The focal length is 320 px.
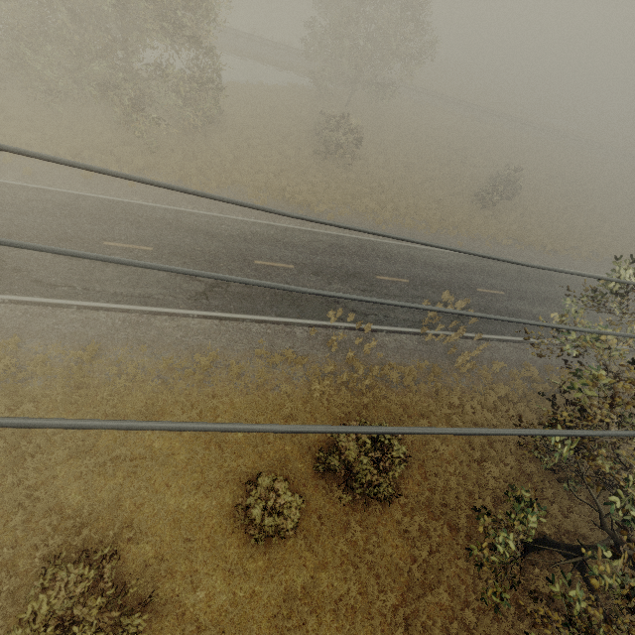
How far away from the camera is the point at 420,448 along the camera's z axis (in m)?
14.5

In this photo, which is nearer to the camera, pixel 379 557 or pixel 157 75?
pixel 379 557

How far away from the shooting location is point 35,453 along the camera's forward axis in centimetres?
1084

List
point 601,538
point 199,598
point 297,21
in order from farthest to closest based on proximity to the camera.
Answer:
point 297,21
point 601,538
point 199,598

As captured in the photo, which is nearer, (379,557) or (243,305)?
(379,557)

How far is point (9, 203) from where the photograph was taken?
15.7 m

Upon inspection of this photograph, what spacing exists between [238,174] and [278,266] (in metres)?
8.74

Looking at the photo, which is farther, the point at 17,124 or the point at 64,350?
the point at 17,124

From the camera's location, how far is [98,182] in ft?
60.5

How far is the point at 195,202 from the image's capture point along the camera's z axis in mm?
19547

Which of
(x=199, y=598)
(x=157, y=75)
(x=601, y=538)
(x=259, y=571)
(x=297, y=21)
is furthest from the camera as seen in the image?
(x=297, y=21)

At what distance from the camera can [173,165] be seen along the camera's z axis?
20.8m

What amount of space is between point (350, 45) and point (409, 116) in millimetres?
12682

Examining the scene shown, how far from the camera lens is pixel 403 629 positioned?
10320 millimetres

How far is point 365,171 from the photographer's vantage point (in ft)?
87.9

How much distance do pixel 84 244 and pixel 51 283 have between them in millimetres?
2556

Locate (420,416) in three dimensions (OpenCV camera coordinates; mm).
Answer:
(5011, 4817, 15492)

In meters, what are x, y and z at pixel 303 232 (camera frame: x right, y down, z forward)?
(-0.92, -5.41, 20.27)

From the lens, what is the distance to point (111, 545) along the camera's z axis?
356 inches
